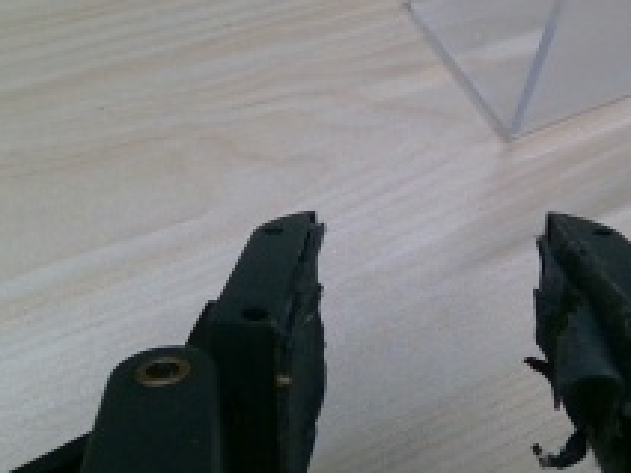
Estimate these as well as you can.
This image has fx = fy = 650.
<question>What is the depth separation between point column 361, row 227 and point column 444, row 72, the farther of the two? I need it in cm.</question>
<answer>2.9 centimetres</answer>
<question>What is the depth value of point column 492, row 117? I need it in cm.</question>
<answer>18.8 centimetres</answer>
<question>what is distance of point column 254, row 278 to the camera
I need it in cm.</question>
<answer>8.6 centimetres</answer>
<question>Work out how far point column 78, row 87 is from point column 361, row 227. I need it in cm.</question>
<answer>9.5 centimetres</answer>
<question>Out of point column 78, row 87 and point column 498, row 406, which one is the farther away?</question>
<answer>point column 78, row 87</answer>
<question>Estimate how far from the lens point column 269, row 126 is. I need it in cm.</question>
<answer>18.8 centimetres</answer>
